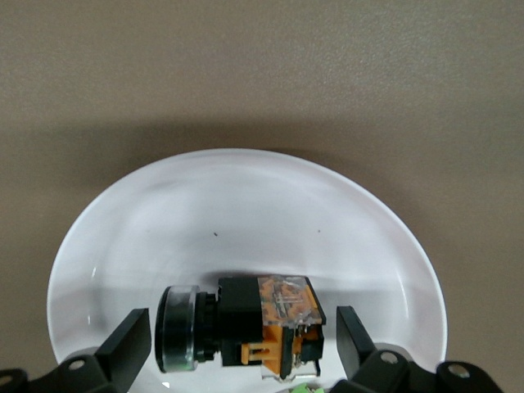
**Q: how far are the fingertips from the orange switch located at [241, 323] in centimeters?**
The gap is 3.9 cm.

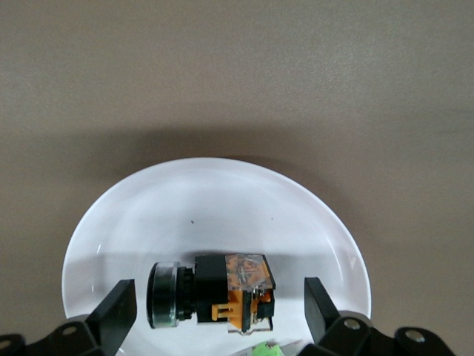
**Q: how far are the fingertips from the orange switch located at [211, 294] in centimeters?**
The gap is 1.4 cm.

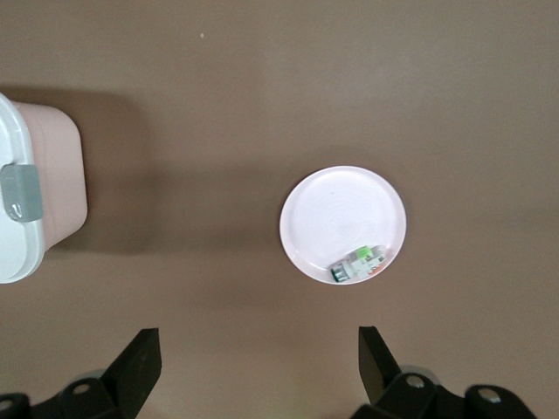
**Q: how far are the fingertips from the grey clip located at [19, 195] in centimeters?**
The gap is 36.1 cm.

